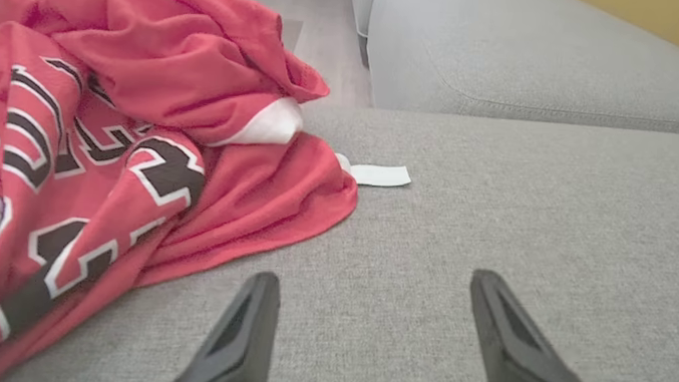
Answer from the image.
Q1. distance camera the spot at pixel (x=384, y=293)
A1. approx. 203 millimetres

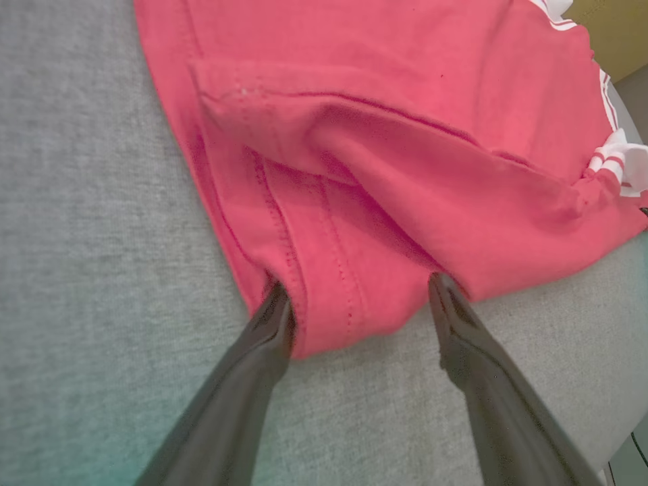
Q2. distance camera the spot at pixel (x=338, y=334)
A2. approx. 96 millimetres

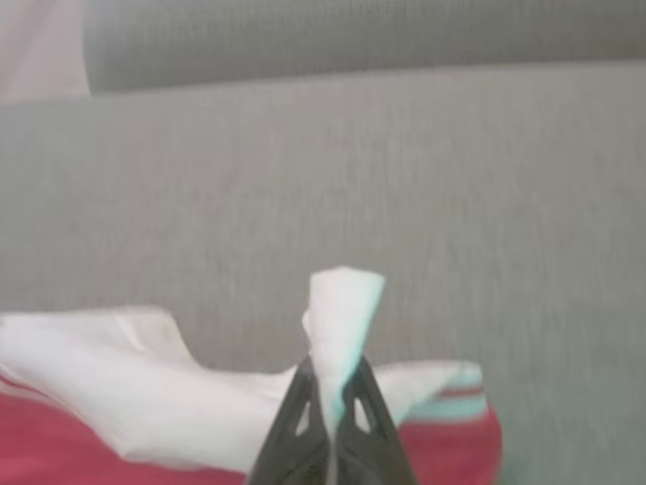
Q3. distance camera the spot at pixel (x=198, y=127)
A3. approx. 282 millimetres

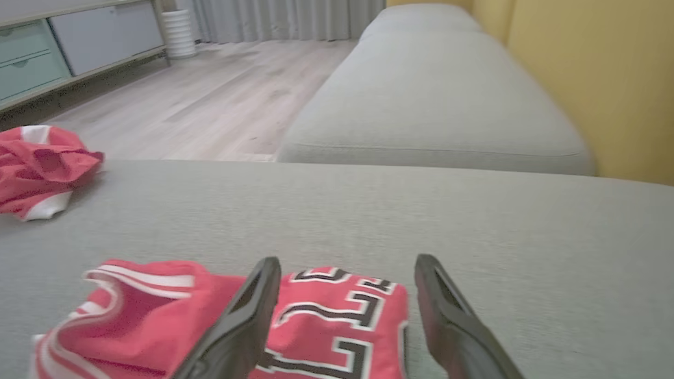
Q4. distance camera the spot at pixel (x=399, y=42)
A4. approx. 1219 millimetres

